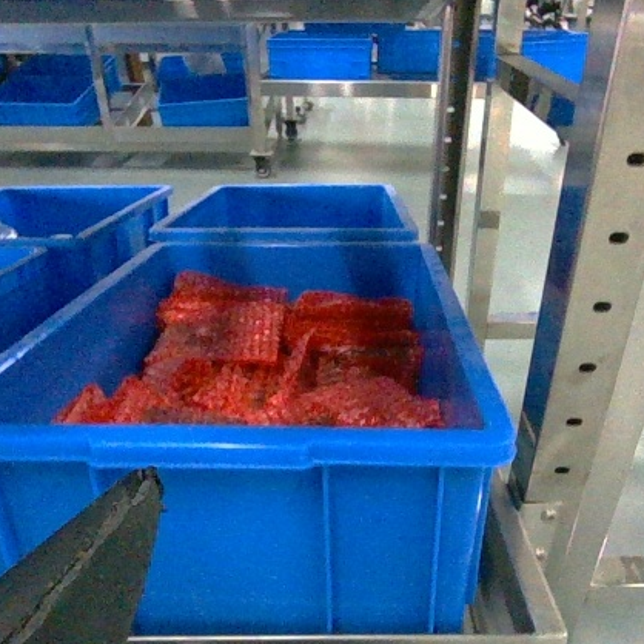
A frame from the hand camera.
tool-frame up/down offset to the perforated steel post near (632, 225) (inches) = down 2.3
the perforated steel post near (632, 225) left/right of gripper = right
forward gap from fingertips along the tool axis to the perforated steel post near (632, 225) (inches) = 11.8
